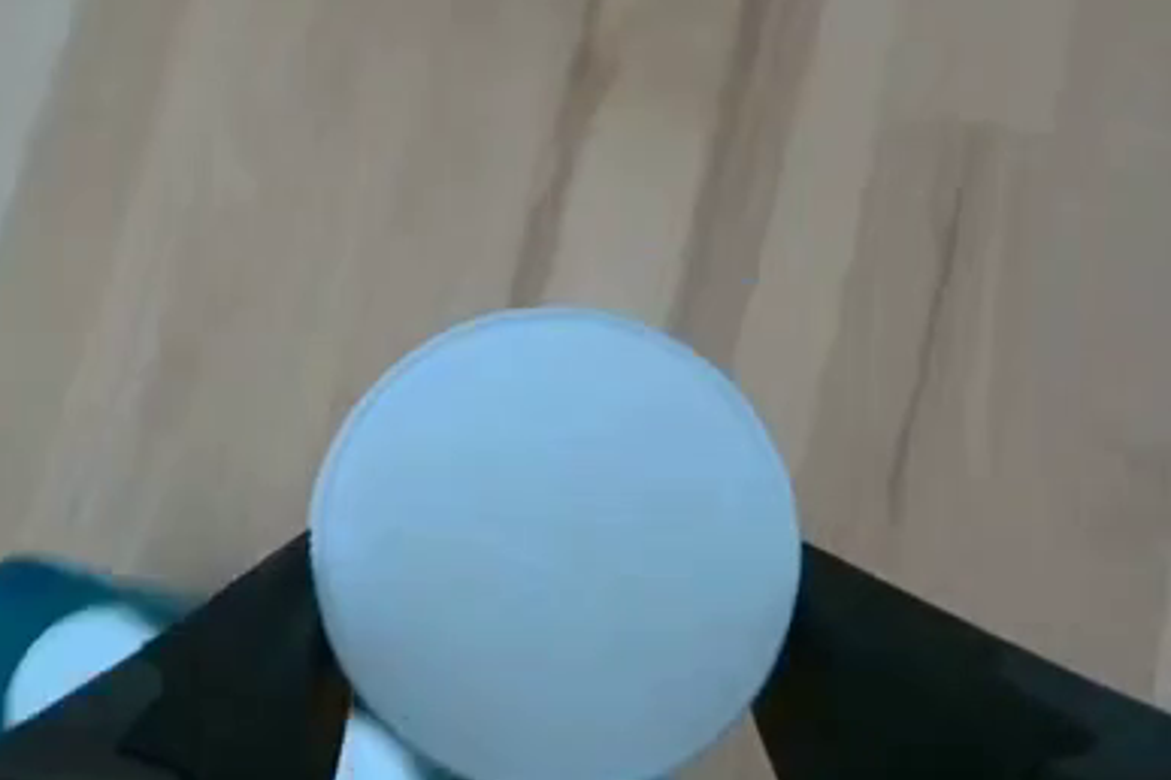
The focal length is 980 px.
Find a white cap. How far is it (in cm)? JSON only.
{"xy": [555, 533], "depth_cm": 9.2}
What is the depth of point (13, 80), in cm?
34.9
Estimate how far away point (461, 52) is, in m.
0.317
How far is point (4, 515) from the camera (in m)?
0.317
